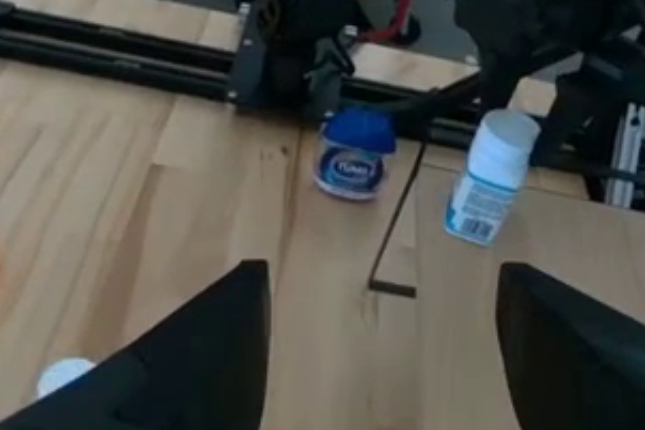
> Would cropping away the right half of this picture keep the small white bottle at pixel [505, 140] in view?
no
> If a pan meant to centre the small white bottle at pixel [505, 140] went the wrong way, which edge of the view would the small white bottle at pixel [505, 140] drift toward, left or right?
right
